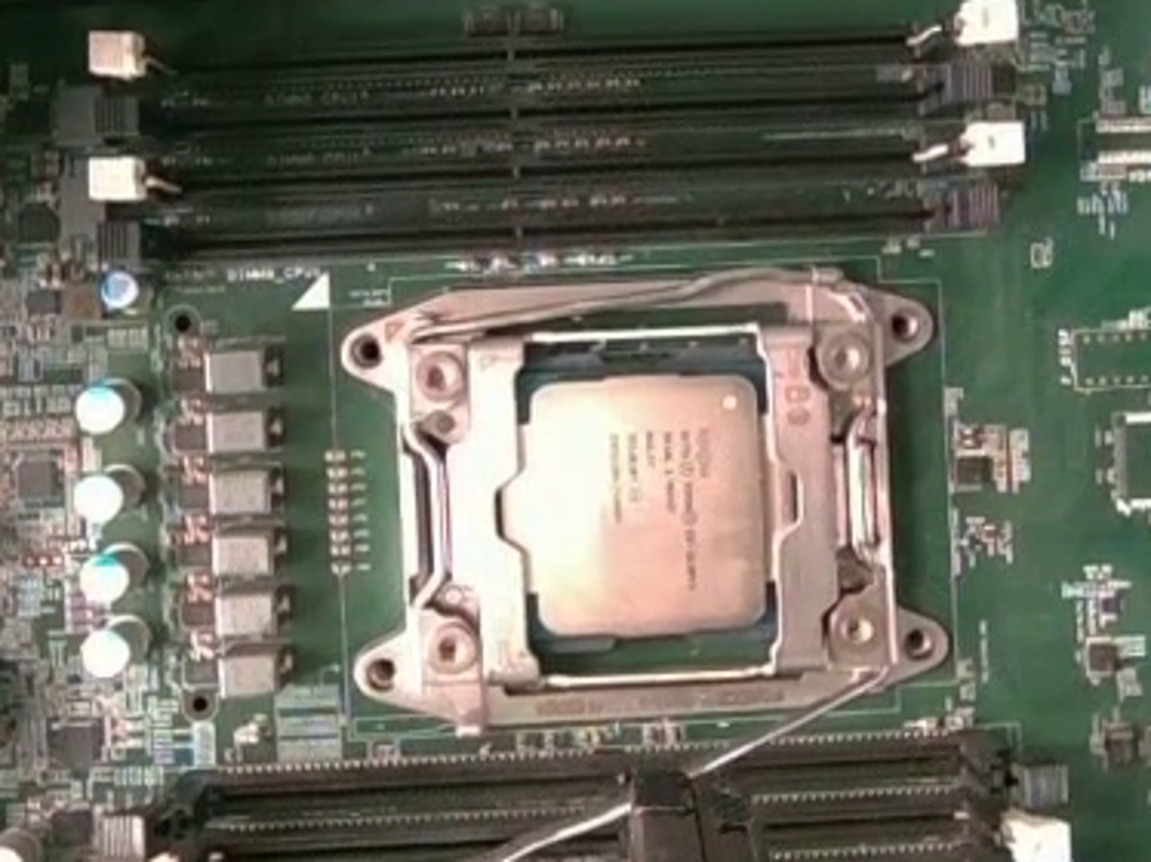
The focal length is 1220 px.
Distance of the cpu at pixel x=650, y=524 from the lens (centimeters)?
The depth of the cpu at pixel x=650, y=524 is 20.6 centimeters.
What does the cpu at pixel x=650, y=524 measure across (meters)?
The physical width of the cpu at pixel x=650, y=524 comes out to 0.045 meters.
